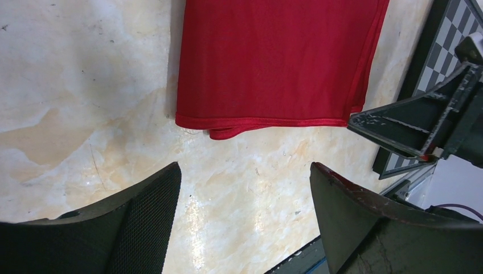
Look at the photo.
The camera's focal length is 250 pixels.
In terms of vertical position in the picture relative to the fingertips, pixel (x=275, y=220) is further down.
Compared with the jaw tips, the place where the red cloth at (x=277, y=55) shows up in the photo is higher.
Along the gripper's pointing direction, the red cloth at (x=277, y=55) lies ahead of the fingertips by 11 centimeters.
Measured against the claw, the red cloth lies right.
